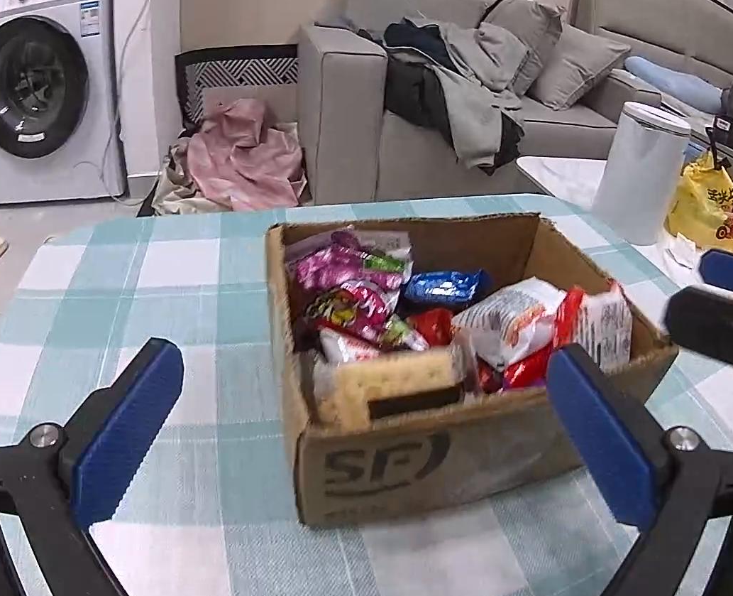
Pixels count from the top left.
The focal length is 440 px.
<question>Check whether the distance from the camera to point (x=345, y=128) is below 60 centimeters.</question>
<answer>no</answer>
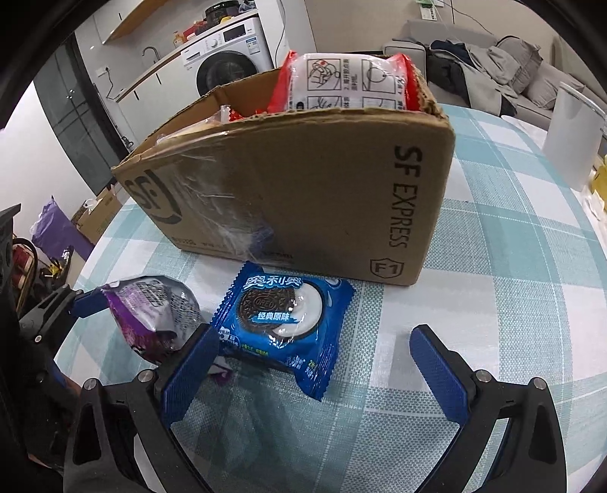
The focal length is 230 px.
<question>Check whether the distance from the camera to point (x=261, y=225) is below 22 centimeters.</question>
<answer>yes</answer>
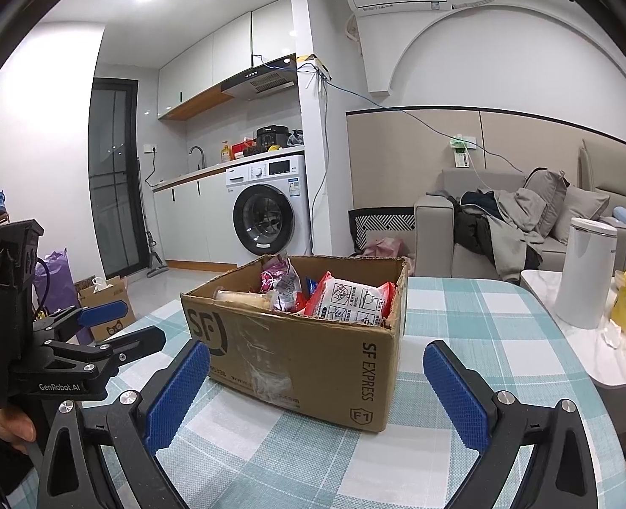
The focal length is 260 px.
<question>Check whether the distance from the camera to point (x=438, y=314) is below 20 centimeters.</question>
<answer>no</answer>
